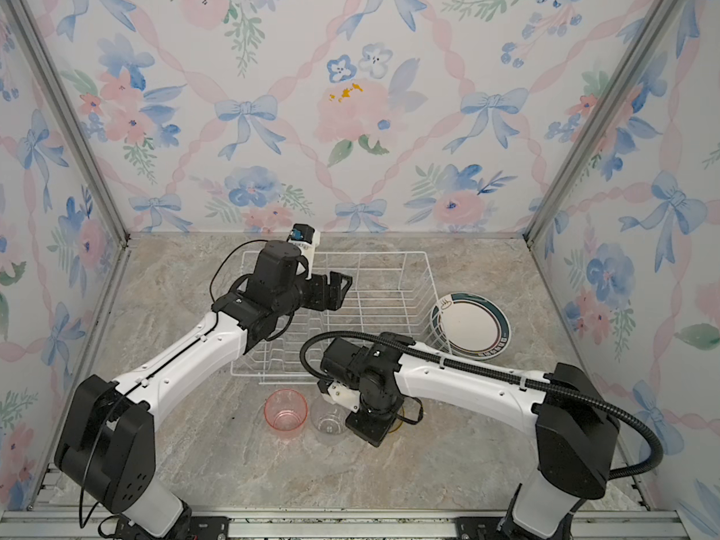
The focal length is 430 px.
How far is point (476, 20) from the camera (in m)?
0.837
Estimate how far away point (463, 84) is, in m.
0.931
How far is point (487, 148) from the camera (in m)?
1.052
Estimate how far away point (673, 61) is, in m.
0.794
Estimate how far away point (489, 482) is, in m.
0.822
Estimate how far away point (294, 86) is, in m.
0.938
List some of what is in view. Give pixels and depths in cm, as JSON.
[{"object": "pink plastic cup", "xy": [285, 409], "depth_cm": 90.1}]
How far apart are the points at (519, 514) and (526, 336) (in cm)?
49.4
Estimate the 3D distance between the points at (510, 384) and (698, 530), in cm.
60.0
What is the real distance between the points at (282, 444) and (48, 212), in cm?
69.9
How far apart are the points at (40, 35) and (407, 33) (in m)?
0.725
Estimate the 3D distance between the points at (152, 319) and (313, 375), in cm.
49.6
